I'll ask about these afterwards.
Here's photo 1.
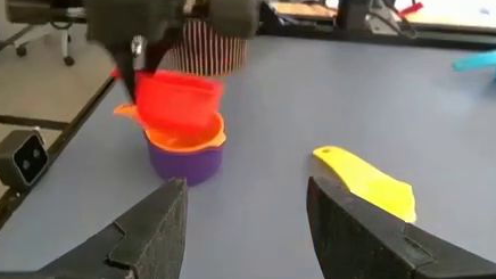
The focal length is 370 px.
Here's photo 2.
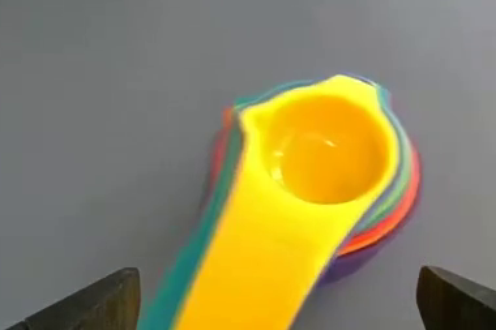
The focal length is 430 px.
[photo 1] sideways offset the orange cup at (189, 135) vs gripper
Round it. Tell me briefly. Looks like 0.04 m to the left.
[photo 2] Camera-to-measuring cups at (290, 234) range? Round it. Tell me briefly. Roughly 0.14 m.
